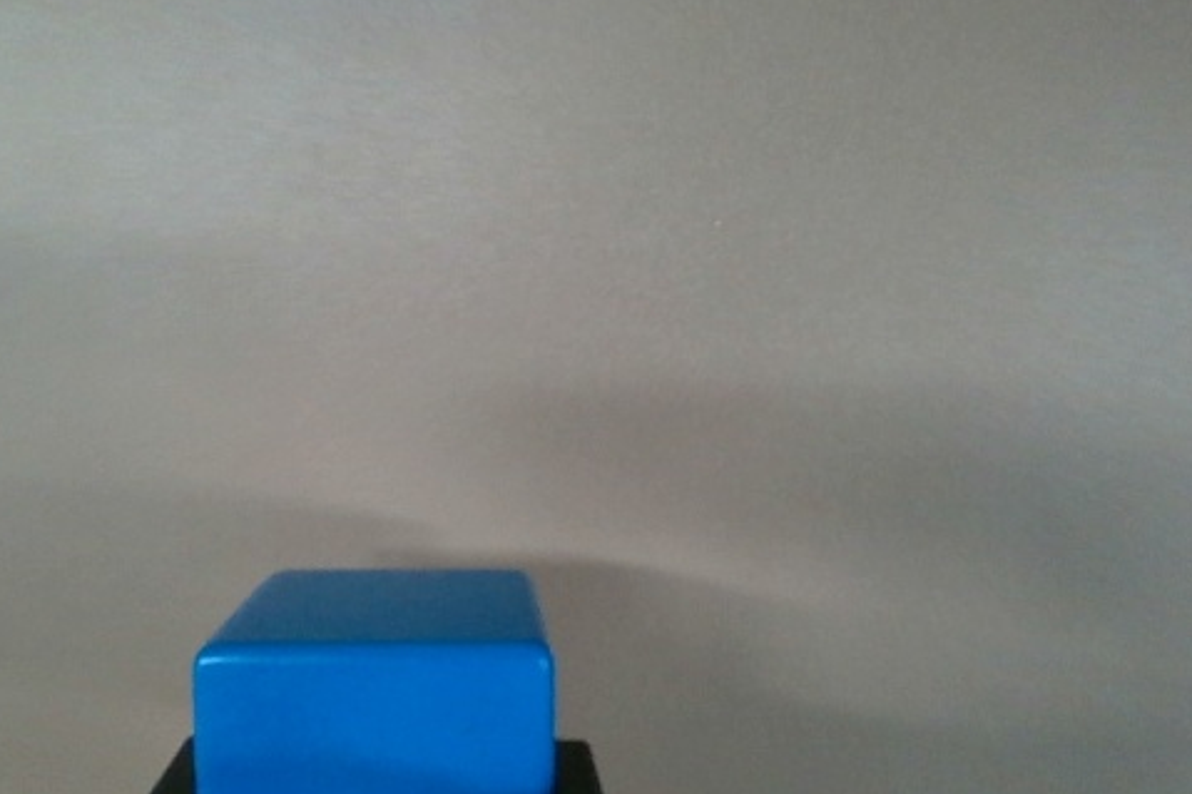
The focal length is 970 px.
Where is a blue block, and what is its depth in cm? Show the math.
Location: (377, 705)
Edges: (197, 779), (551, 779)
Size in pixels = 551 − 197 = 354 px
Real size ≈ 4.7 cm
Depth = focal length × real size / size in pixels = 970 × 4.7 / 354 = 12.9 cm
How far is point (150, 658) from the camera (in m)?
0.236
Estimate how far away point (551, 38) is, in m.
0.199
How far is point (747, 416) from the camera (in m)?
0.206
